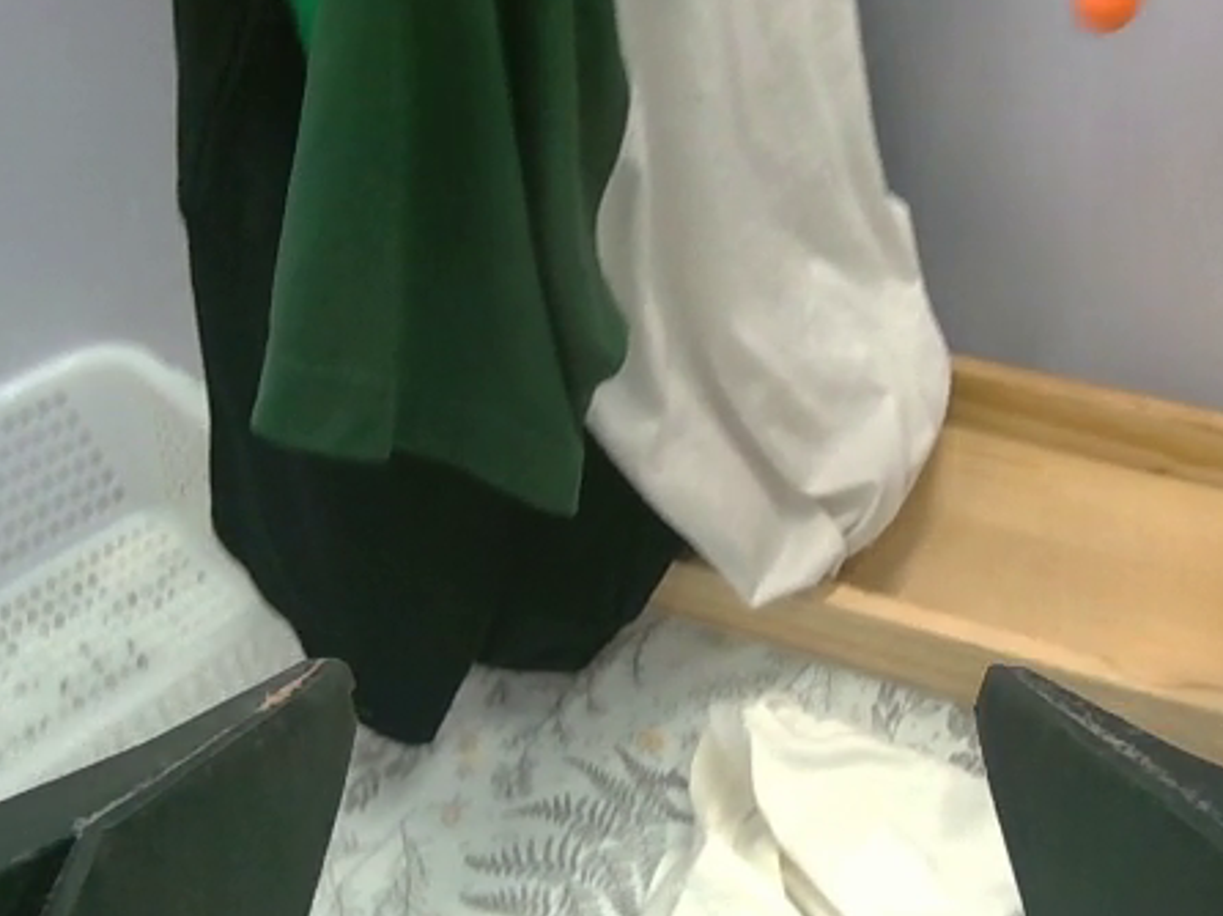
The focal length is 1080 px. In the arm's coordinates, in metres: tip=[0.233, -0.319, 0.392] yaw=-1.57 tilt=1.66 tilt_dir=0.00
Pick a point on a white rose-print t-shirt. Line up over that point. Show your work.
White rose-print t-shirt: pixel (834, 851)
Going straight down, the gripper lands: below the picture
Error right in the picture ~ 0.072 m
Error up in the picture ~ 0.140 m
Picture right, in the arm's axes = (cos(yaw), sin(yaw)) = (cos(-1.57), sin(-1.57)) = (0.001, -1.000)
Picture up, in the arm's axes = (-sin(yaw), cos(yaw)) = (1.000, 0.001)
Move = error right * picture right + error up * picture up = 0.072 * (0.001, -1.000) + 0.140 * (1.000, 0.001) = (0.140, -0.072) m
New position = tip + move = (0.233, -0.319) + (0.140, -0.072) = (0.373, -0.391) m
Length of the move = sqrt(0.140**2 + (-0.072)**2) = 0.157 m
Lined up to begin with (within 0.02 m)? 0.157 >= 0.02, so no
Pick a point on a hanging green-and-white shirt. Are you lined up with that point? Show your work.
Hanging green-and-white shirt: pixel (453, 196)
Going straight down, the gripper lands: below the picture
Error right in the picture ~ -0.065 m
Error up in the picture ~ 0.208 m
Picture right, in the arm's axes = (cos(yaw), sin(yaw)) = (cos(-1.57), sin(-1.57)) = (0.001, -1.000)
Picture up, in the arm's axes = (-sin(yaw), cos(yaw)) = (1.000, 0.001)
Move = error right * picture right + error up * picture up = -0.065 * (0.001, -1.000) + 0.208 * (1.000, 0.001) = (0.208, 0.065) m
New position = tip + move = (0.233, -0.319) + (0.208, 0.065) = (0.441, -0.254) m
Length of the move = sqrt(0.208**2 + 0.065**2) = 0.218 m
Lined up (within 0.02 m)? 0.218 >= 0.02, so no
